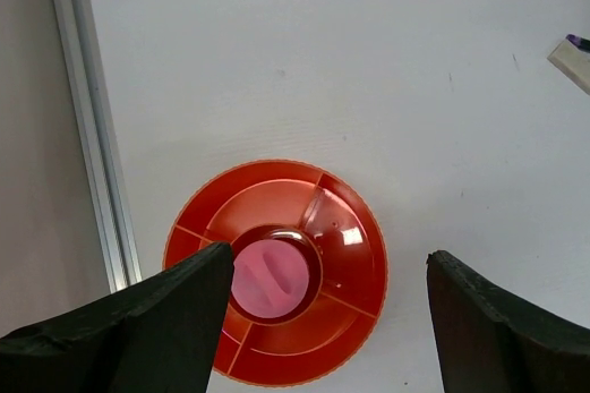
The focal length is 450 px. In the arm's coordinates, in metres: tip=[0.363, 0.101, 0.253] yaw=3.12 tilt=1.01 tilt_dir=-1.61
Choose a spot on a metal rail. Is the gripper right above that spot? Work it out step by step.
Metal rail: at (91, 125)
Going straight down, the gripper lands at: (332, 263)
Error right in the picture ~ -0.226 m
Error up in the picture ~ 0.125 m
Picture right, in the arm's axes = (cos(yaw), sin(yaw)) = (cos(3.12), sin(3.12)) = (-1.000, 0.022)
Picture up, in the arm's axes = (-sin(yaw), cos(yaw)) = (-0.022, -1.000)
Move = error right * picture right + error up * picture up = -0.226 * (-1.000, 0.022) + 0.125 * (-0.022, -1.000) = (0.223, -0.130) m
Target = tip + move = (0.363, 0.101) + (0.223, -0.130) = (0.586, -0.029) m
Length of the move = sqrt(0.223**2 + (-0.130)**2) = 0.258 m
Lined up (within 0.02 m)? 0.258 >= 0.02, so no
